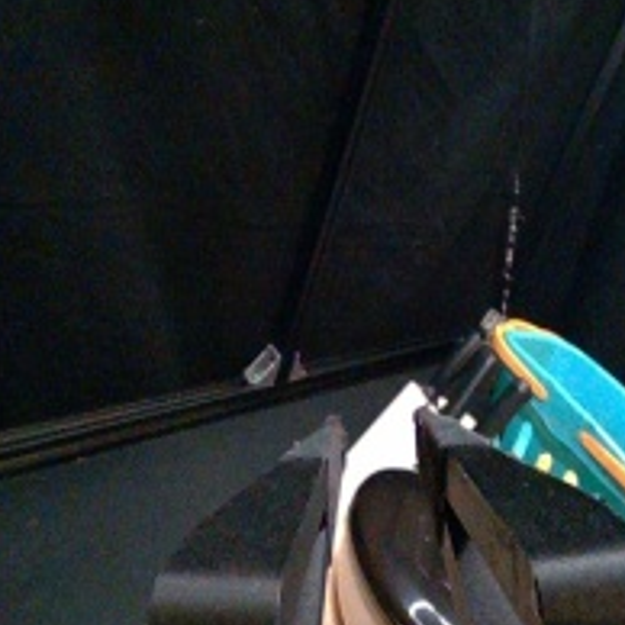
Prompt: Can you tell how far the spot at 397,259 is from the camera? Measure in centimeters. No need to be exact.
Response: 68 cm from the camera.

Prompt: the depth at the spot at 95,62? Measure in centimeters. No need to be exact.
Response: Looks like 34 cm.

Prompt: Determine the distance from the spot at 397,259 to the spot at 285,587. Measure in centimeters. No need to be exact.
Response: Somewhere around 62 cm.

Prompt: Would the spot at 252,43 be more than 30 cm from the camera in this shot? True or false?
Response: True

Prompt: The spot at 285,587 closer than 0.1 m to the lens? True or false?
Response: True

